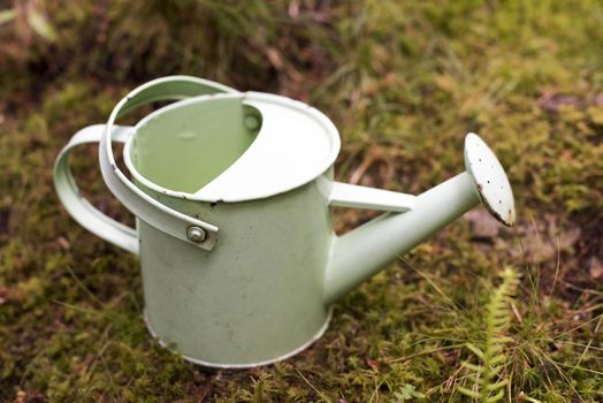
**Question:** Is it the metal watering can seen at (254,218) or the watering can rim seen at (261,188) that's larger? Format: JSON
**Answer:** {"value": "metal watering can"}

